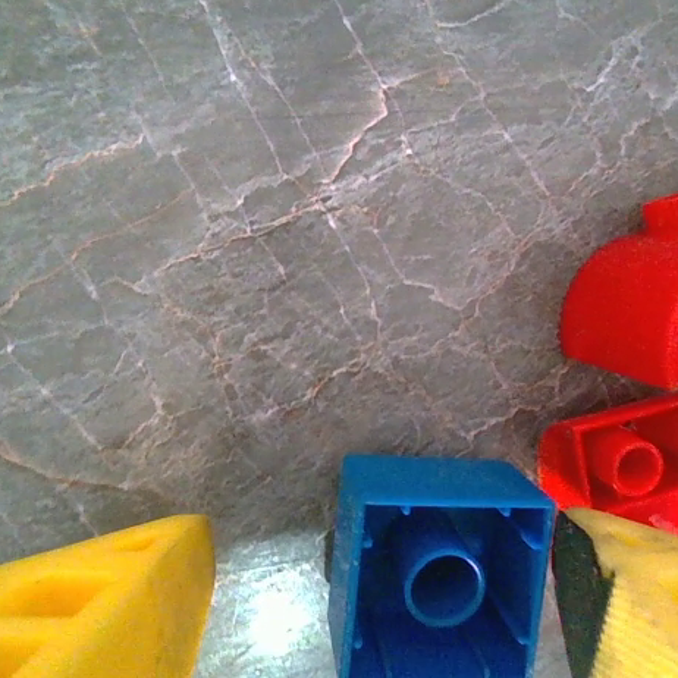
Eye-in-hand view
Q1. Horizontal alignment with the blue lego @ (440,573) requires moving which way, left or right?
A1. Right.

